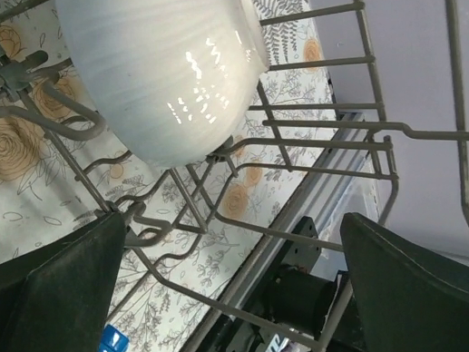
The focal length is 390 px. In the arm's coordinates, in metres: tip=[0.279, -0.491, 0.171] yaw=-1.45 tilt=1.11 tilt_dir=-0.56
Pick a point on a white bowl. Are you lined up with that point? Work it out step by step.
White bowl: at (160, 22)
Going straight down, the gripper lands at: (44, 180)
Offset right in the picture ≈ -0.012 m (as if seen from straight overhead; perspective puts the point's pixel right of the landing spot)
Offset up in the picture ≈ 0.073 m
Picture right, in the arm's axes = (cos(yaw), sin(yaw)) = (cos(-1.45), sin(-1.45)) = (0.121, -0.993)
Picture up, in the arm's axes = (-sin(yaw), cos(yaw)) = (0.993, 0.121)
Move = offset right * picture right + offset up * picture up = -0.012 * (0.121, -0.993) + 0.073 * (0.993, 0.121) = (0.071, 0.021) m
Goal = tip + move = (0.279, -0.491) + (0.071, 0.021) = (0.350, -0.470) m
Distance to move = sqrt(0.071^2 + 0.021^2) = 0.074 m
Lined up (within 0.02 m)? 0.074 >= 0.02, so no
